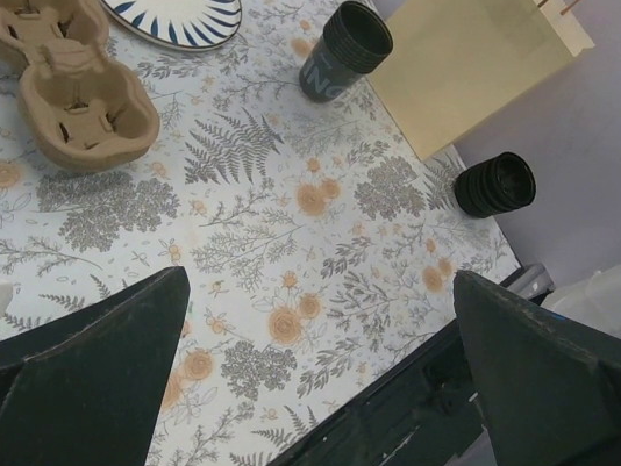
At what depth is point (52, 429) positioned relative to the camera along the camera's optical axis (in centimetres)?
7.9

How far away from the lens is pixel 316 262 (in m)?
0.57

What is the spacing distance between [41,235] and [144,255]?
91 mm

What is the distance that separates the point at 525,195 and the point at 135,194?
0.57 m

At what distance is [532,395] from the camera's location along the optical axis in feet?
0.30

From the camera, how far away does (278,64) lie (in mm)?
660

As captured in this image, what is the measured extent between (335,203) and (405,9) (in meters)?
0.31

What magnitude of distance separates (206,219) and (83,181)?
0.417ft

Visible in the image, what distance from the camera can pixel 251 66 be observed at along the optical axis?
24.77 inches

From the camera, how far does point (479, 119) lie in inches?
26.50

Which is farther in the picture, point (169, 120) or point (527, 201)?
point (527, 201)

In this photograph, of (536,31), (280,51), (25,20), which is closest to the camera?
(25,20)

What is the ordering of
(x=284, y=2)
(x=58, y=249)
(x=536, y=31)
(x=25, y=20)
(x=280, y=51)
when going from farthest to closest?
(x=284, y=2) > (x=280, y=51) > (x=536, y=31) > (x=25, y=20) > (x=58, y=249)

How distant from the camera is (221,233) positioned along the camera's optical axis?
0.51m

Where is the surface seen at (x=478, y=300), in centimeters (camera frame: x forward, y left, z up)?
(12.5, -4.7, -1.9)

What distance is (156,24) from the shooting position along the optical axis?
556mm

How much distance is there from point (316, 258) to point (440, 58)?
355 millimetres

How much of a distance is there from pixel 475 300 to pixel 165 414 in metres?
0.36

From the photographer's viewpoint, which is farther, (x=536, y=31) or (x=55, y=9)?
(x=536, y=31)

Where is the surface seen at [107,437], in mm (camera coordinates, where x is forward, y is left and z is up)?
(98, 43, -43)

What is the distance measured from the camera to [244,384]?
18.16 inches

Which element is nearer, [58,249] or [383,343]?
[58,249]

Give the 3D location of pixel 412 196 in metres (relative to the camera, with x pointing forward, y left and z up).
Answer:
(0.712, -0.160, 0.057)
